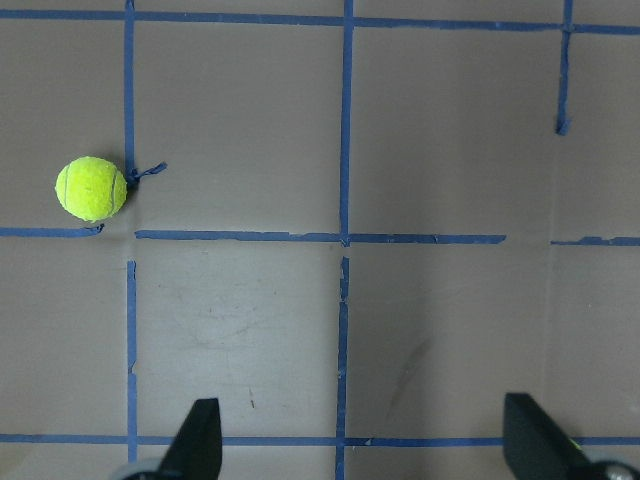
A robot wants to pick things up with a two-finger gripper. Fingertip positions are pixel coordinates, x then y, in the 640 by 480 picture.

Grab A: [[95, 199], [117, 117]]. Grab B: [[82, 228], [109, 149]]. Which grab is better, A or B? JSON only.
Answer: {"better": "B", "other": "finger_hits_object"}

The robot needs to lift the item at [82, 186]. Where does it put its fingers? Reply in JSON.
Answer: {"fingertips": [[93, 230], [97, 148]]}

